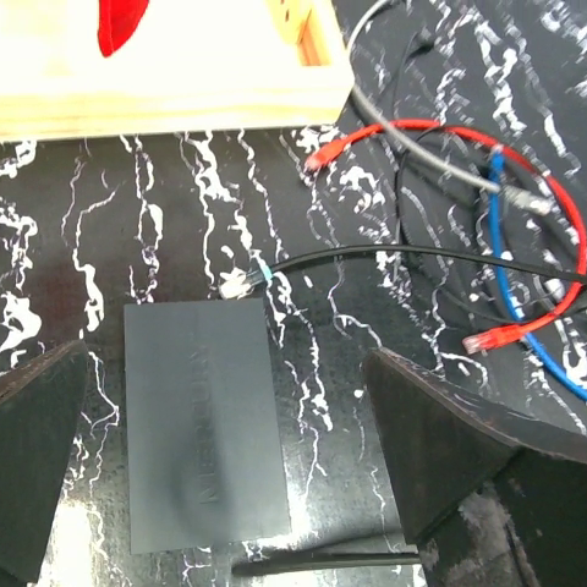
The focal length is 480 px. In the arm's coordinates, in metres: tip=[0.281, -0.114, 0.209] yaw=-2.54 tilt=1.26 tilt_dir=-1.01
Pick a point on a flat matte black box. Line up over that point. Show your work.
Flat matte black box: at (203, 421)
Spot straight below the gripper: (198, 429)
Gap right in the image ≈ 0.004 m
Gap up in the image ≈ 0.006 m
Image right, in the arm's axes = (cos(yaw), sin(yaw)) = (cos(-2.54), sin(-2.54)) = (-0.824, -0.566)
Image up, in the arm's axes = (-sin(yaw), cos(yaw)) = (0.566, -0.824)
Move = gap right * image right + gap up * image up = 0.004 * (-0.824, -0.566) + 0.006 * (0.566, -0.824) = (0.000, -0.007) m
Target = tip + move = (0.281, -0.114) + (0.000, -0.007) = (0.281, -0.121) m
Length of the move = sqrt(0.000^2 + (-0.007)^2) = 0.007 m
Already lined up (within 0.02 m)? 0.007 < 0.02, so yes
